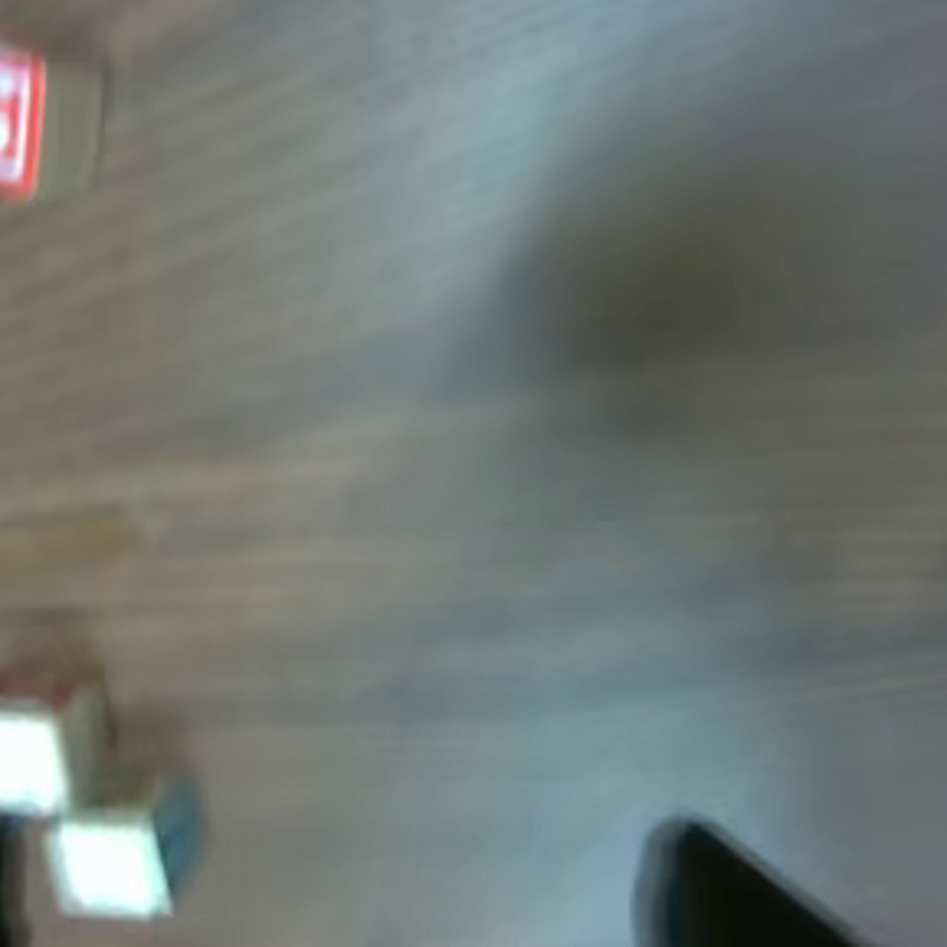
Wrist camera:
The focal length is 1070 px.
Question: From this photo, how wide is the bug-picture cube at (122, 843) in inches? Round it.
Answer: 2 inches

